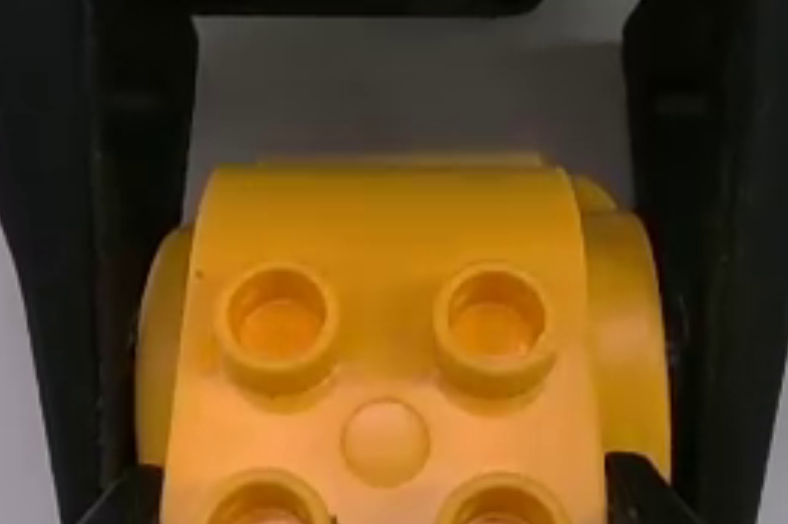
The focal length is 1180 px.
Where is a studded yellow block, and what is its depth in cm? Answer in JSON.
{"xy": [401, 359], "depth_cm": 8.9}
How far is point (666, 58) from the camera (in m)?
0.147
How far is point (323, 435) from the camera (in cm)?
8.6
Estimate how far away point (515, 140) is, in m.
0.170
